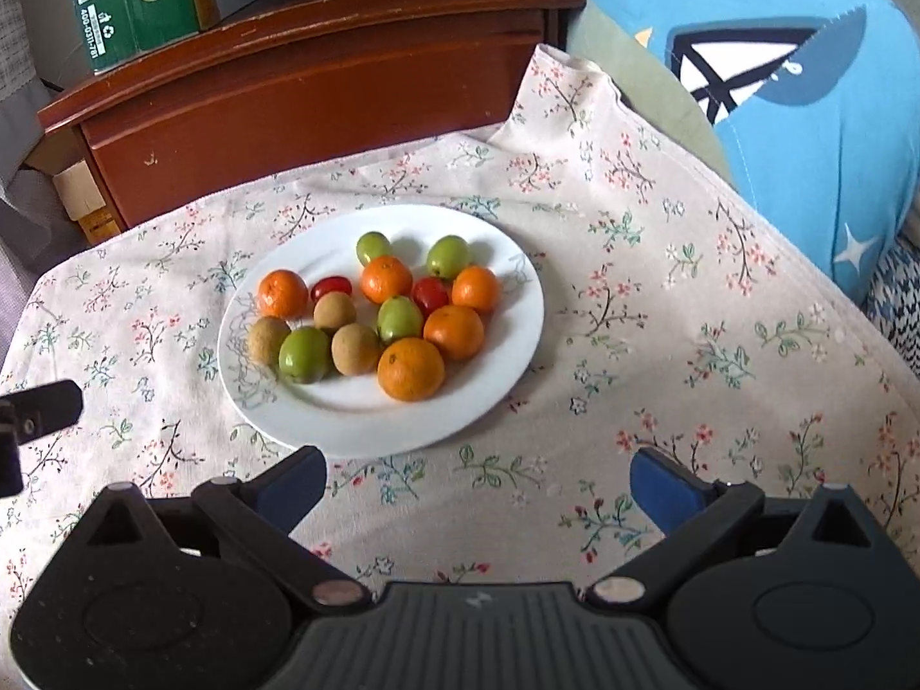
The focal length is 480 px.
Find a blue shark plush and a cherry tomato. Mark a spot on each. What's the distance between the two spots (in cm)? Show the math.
Blue shark plush: pixel (803, 67), depth: about 15.5 cm
Cherry tomato: pixel (328, 285), depth: about 29.3 cm
Offset across the image: about 26.1 cm
Depth offset = 29.3 - 15.5 = 13.8 cm
Straight-line distance = sqrt(offset across the image^2 + depth offset^2) = sqrt(26.1^2 + 13.8^2) = 29.5 cm
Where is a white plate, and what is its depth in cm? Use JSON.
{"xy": [342, 416], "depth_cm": 24.8}
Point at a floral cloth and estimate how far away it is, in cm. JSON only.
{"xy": [693, 337], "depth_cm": 27.9}
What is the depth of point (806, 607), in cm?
4.4
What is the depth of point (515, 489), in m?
0.226
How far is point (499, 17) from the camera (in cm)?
34.1
